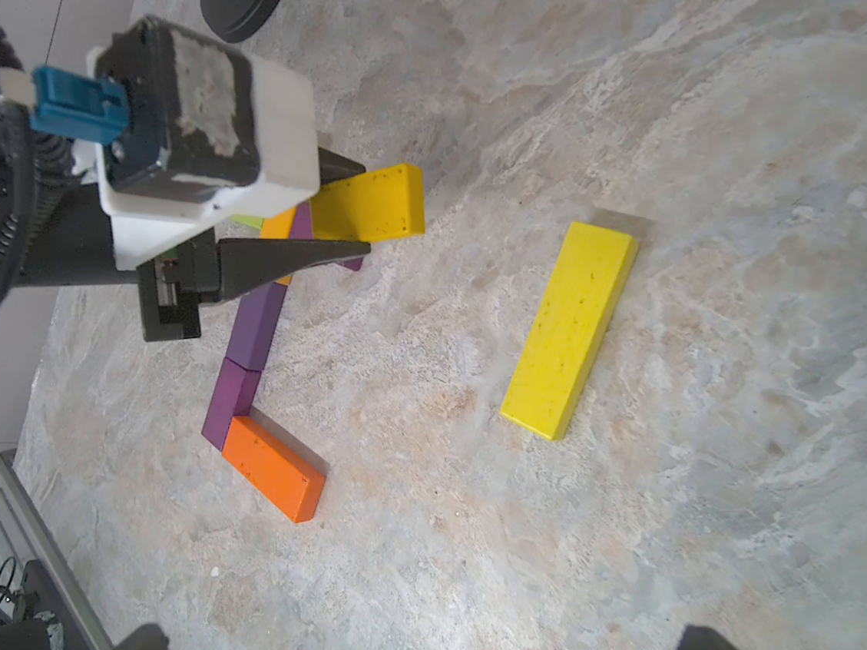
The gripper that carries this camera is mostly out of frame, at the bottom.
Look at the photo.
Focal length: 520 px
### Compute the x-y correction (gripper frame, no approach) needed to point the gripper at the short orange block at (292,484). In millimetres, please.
left by 84, then down by 128

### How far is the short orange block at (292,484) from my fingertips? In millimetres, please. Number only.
248

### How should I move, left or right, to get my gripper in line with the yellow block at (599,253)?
right

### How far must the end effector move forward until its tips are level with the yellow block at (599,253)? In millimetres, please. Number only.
163

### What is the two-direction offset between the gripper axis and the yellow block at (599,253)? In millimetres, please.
right by 78, then up by 22

